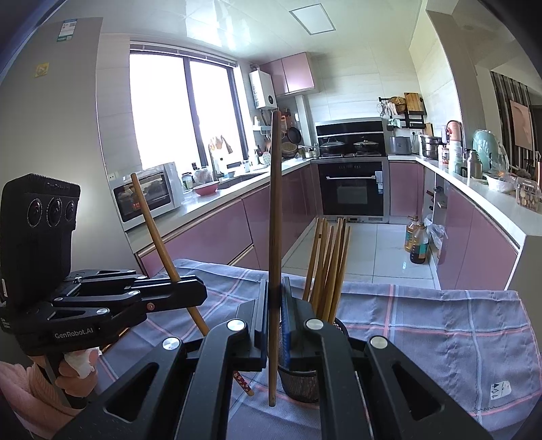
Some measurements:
(1) Camera-to-point (310, 323) range? In cm, please.
Solution: 8.0 cm
(2) Give me the range from the camera to the holder at (300, 382). In cm, please. Don't guess: give n/a if it isn't shown.
Solution: 18.1 cm
(3) Guess how far point (376, 321) is from the lens. In cm, please.
Solution: 28.9 cm
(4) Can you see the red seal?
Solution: no
